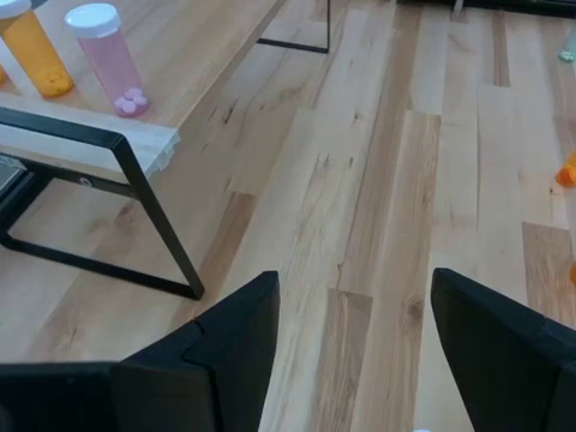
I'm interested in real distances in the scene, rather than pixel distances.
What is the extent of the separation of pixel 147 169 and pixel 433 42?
1.669ft

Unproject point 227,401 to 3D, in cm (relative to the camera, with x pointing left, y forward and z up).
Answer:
(1.0, 6.6, -3.1)

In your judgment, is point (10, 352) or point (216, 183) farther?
point (216, 183)

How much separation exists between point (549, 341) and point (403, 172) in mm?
374

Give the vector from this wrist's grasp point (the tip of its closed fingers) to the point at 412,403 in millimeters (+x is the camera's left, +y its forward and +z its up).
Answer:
(-74, 172, -120)

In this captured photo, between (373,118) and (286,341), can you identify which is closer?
(286,341)

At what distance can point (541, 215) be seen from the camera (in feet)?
1.227

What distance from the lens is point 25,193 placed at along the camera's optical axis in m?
0.417

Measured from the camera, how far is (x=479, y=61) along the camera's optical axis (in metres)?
0.537

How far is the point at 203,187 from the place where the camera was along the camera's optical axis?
420 mm

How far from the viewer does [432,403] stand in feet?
0.916

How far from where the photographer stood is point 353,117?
47.6 cm

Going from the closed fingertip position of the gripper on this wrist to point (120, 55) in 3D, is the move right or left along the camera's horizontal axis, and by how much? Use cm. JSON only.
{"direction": "left", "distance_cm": 11.7}

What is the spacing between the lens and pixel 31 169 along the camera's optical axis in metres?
0.252

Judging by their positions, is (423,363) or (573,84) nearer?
(423,363)

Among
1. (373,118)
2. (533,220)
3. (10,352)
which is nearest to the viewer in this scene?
(10,352)

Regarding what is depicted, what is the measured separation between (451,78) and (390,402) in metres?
0.428

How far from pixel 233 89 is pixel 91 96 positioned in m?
0.263

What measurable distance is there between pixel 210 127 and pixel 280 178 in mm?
120

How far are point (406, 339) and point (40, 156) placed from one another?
0.936 ft

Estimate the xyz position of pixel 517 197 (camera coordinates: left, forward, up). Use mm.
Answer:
(-242, 389, 20)

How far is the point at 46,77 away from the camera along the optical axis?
10.52 inches

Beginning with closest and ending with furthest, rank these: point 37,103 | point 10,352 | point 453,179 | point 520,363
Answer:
point 520,363 → point 37,103 → point 10,352 → point 453,179

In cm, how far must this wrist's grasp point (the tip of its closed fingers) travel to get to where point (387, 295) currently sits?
24.0

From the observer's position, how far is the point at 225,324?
0.240 feet

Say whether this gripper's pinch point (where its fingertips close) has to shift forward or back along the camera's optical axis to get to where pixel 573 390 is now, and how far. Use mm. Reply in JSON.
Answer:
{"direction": "back", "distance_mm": 57}

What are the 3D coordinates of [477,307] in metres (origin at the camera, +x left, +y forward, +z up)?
(-0.039, 0.077, -0.019)
